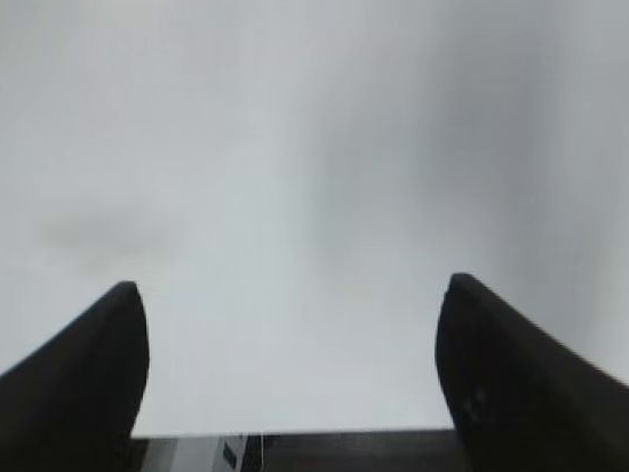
The 3D distance between the surface at (127, 257) and the surface at (220, 145) comes to 82 mm.
By my estimate, the surface at (220, 145) is 279 mm from the camera.
From the surface at (60, 112) to the surface at (462, 244) it is 216 mm.
